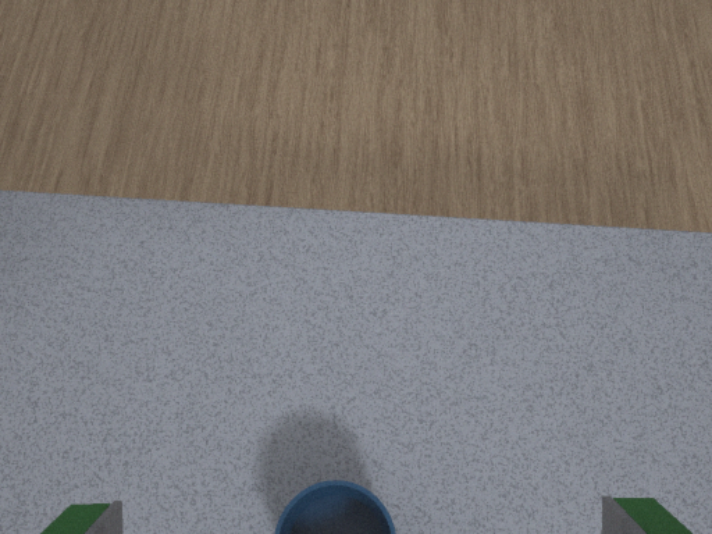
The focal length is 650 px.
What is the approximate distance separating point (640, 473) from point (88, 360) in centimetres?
44.2

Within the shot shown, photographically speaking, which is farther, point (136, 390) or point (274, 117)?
point (274, 117)

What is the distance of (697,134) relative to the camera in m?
1.617

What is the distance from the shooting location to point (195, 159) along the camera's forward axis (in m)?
1.562

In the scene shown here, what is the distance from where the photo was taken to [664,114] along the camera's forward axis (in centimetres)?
163.9

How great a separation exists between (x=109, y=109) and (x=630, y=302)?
4.671 ft

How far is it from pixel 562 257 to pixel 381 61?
1.244 meters

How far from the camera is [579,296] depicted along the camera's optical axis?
1.815 ft

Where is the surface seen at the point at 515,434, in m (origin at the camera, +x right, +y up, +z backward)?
(0.124, -0.131, -0.506)

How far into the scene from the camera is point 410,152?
158.1cm

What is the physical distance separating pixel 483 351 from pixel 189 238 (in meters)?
0.269

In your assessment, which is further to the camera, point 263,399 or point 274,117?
point 274,117

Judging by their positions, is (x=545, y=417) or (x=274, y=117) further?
(x=274, y=117)

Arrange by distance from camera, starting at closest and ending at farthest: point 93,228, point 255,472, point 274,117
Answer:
point 255,472 < point 93,228 < point 274,117

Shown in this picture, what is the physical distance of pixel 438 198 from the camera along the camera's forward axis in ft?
5.025

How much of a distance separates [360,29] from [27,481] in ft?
4.917

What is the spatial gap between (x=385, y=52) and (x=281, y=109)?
32.3cm

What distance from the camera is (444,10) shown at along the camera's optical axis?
1.763 m

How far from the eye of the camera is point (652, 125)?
5.331 ft

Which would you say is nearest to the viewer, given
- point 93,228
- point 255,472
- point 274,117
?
point 255,472

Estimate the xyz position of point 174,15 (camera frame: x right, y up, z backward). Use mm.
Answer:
(-486, 672, -1738)

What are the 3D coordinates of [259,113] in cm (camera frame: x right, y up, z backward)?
(-24.1, 38.3, -161.8)

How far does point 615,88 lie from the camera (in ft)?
5.477
